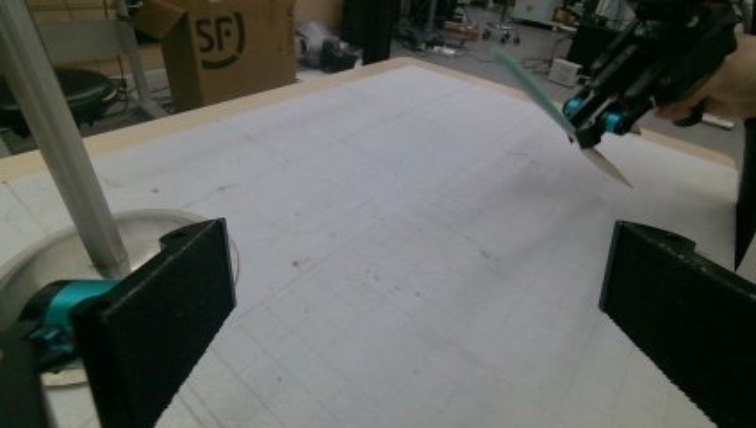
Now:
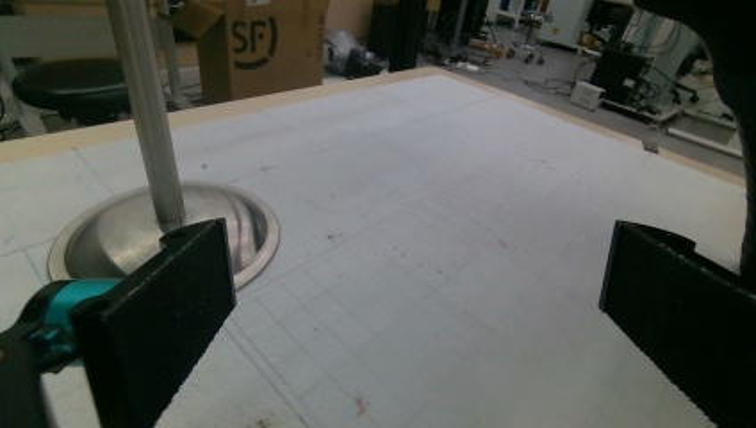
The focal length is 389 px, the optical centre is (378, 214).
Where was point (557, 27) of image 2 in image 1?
[531, 4]
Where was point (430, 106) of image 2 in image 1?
[403, 101]
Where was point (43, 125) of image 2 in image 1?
[4, 144]
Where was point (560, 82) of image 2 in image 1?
[538, 61]
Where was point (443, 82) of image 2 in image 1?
[416, 74]
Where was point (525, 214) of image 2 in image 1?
[507, 217]
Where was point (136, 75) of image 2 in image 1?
[35, 108]
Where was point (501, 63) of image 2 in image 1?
[478, 44]
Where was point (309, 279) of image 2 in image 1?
[272, 317]
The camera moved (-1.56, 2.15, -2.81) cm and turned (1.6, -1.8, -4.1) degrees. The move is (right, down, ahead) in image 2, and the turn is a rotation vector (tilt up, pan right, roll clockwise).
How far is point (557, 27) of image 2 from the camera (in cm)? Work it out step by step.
Same point in image 1: (531, 4)
Lens distortion: small
Corrected for the turn = (531, 4) rotated by (-1.6, 1.8, 4.1) degrees = (557, 27)
Parallax in x = 557 − 557 = 0 px, too small to triangulate
Depth ≈ 411.6 cm
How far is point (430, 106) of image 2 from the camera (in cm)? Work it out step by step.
Same point in image 1: (403, 101)
Lens distortion: small
Corrected for the turn = (403, 101) rotated by (-1.6, 1.8, 4.1) degrees = (423, 115)
Parallax in y = 115 − 106 = 9 px, too small to triangulate
Depth ≈ 60.5 cm
